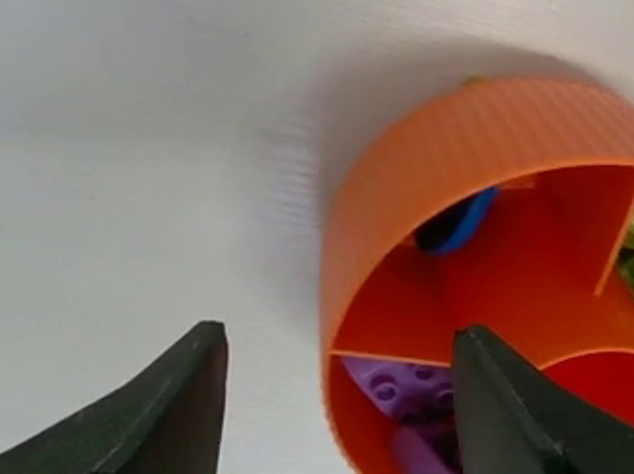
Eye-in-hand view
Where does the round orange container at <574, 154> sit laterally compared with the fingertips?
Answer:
right by 2.4 inches
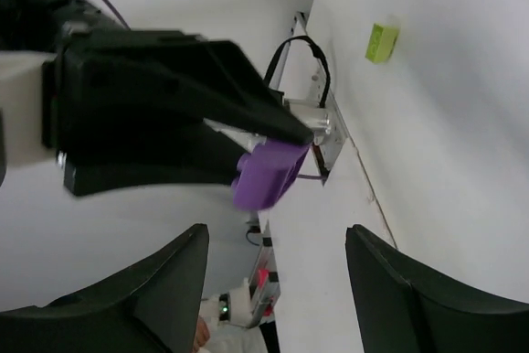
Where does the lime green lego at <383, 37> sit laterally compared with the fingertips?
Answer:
right by 5.3 inches
